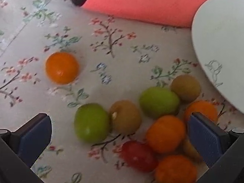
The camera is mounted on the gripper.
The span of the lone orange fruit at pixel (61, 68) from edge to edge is 34 mm.
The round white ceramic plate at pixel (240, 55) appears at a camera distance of 290 mm.
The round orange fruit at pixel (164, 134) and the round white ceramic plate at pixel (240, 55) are 145 mm apart.
